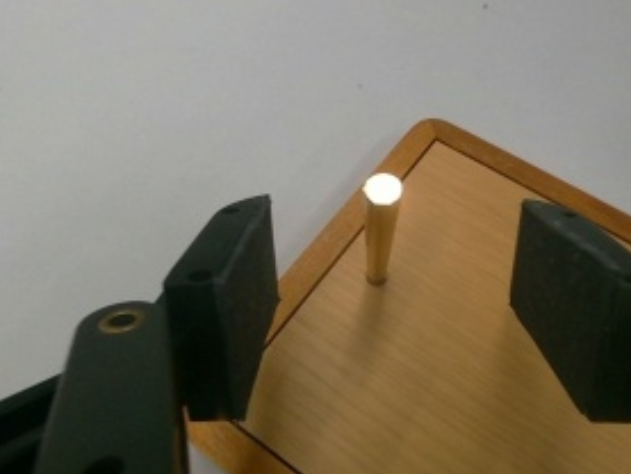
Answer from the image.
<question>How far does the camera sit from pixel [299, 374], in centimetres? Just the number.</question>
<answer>11.9</answer>
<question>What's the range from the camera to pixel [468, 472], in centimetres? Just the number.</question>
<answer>10.5</answer>
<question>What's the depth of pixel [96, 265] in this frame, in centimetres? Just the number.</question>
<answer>16.1</answer>
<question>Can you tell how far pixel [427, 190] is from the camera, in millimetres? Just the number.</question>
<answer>147</answer>
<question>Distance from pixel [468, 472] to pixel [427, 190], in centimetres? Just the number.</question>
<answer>7.8</answer>
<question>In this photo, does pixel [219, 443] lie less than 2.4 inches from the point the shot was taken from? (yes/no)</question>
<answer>no</answer>
